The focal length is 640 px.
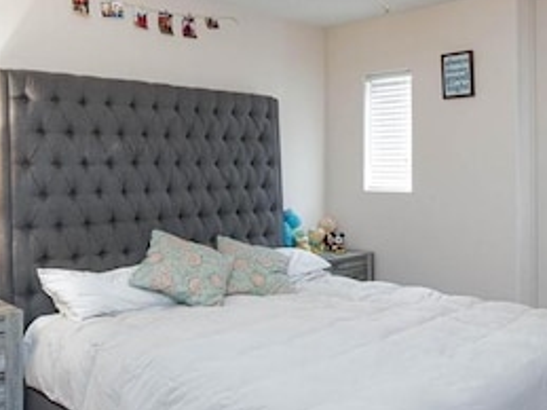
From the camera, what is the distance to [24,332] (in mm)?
3156

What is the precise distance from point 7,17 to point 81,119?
0.66 meters

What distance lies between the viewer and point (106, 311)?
3.06m

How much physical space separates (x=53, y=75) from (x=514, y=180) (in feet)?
9.27

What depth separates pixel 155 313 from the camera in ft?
10.1

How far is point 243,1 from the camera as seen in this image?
428cm

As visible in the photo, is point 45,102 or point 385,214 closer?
point 45,102

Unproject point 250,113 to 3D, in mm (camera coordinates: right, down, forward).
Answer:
(-151, -636, 4343)

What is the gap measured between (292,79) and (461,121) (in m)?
1.36

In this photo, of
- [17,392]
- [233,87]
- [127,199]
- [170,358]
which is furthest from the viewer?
[233,87]

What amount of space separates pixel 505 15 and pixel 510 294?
1794 mm

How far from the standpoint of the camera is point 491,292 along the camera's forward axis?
4.18 m

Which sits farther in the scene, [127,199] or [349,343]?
[127,199]

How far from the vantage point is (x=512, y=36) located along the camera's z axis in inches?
156

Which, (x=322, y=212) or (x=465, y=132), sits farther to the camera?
(x=322, y=212)

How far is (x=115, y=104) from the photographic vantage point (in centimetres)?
365

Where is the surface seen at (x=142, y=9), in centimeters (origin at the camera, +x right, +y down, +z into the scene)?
(-81, -123, 396)

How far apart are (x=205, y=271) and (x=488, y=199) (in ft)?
6.53

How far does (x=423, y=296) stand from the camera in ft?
10.7

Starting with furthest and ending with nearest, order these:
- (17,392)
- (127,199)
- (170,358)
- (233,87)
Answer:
(233,87)
(127,199)
(17,392)
(170,358)

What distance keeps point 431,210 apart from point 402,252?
1.33 feet

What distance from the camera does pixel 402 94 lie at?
4.72 meters

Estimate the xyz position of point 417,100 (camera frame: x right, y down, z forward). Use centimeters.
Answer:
(105, -76, 453)
